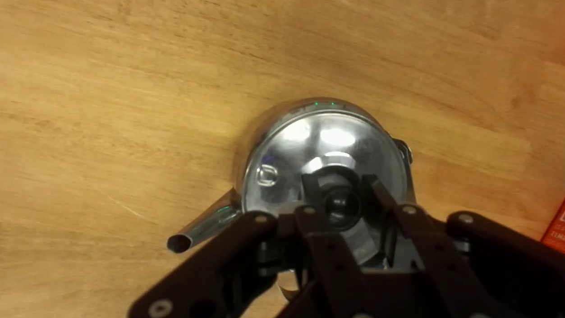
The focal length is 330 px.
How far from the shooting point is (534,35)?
308 mm

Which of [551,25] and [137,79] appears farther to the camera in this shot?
[551,25]

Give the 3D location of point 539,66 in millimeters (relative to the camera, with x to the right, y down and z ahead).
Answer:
(244, -88, 315)

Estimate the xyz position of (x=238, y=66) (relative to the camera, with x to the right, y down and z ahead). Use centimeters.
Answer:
(-3.3, -7.0, 25.1)

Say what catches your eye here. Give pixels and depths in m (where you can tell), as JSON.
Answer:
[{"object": "lid", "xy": [317, 147], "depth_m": 0.173}, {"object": "pot", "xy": [263, 127]}]

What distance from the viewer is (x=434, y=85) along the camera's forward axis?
29.2 centimetres

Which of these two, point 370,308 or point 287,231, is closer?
point 370,308

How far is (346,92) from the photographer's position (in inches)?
10.80

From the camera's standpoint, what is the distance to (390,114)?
28.7 cm

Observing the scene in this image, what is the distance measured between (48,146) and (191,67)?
113mm

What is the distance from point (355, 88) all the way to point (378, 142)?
0.111 m

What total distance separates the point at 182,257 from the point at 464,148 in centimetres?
26.9

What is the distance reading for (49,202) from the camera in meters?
0.235

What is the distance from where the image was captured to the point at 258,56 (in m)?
0.253

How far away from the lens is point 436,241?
0.329 ft

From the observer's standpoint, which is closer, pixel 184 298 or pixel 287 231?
pixel 184 298

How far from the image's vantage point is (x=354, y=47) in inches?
10.61

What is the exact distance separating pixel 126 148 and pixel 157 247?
0.081m
